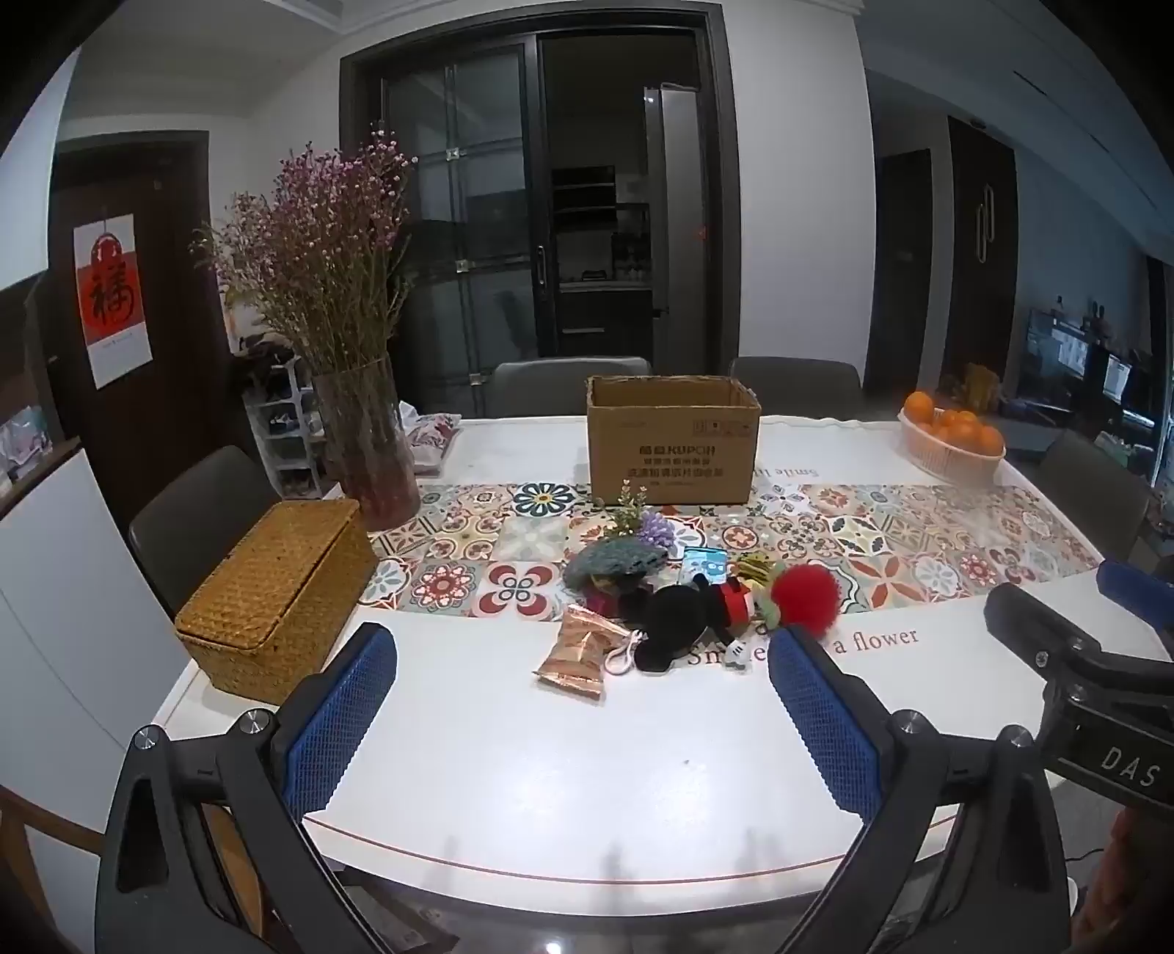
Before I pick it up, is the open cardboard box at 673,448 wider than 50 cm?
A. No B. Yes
A
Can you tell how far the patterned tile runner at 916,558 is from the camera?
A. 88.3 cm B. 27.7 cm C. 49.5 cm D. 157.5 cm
C
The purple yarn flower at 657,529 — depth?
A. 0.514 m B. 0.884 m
A
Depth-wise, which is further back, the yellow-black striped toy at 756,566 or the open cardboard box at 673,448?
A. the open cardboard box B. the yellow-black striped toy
A
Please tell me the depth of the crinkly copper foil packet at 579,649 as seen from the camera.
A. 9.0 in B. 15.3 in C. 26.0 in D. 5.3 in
B
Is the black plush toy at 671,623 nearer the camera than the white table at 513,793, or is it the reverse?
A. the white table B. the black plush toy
A
